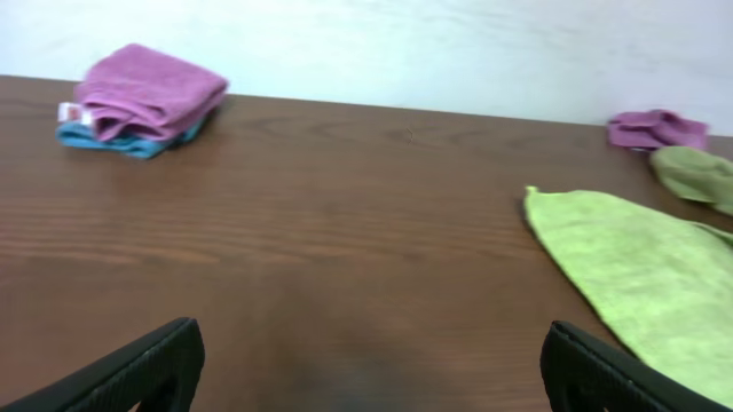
To back away from the green cloth at pixel [645, 261], should the gripper move toward the right or left side of the image?
(A) left
(B) right
A
Counting pixel columns from the left edge, does the blue cloth at pixel [75, 135] come before the middle column?
(A) no
(B) yes
B
